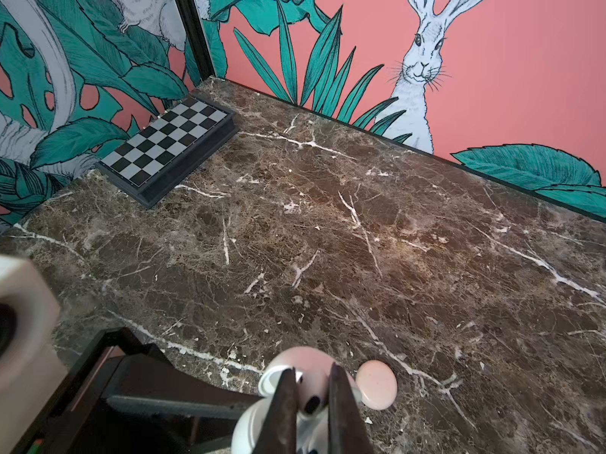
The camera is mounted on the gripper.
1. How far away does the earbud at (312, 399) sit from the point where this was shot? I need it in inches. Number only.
3.8
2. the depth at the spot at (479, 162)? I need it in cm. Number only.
51.5
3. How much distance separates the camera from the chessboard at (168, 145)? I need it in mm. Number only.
498
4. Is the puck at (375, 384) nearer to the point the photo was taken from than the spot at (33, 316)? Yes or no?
no
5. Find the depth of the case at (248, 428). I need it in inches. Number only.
3.7
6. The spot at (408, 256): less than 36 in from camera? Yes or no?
yes
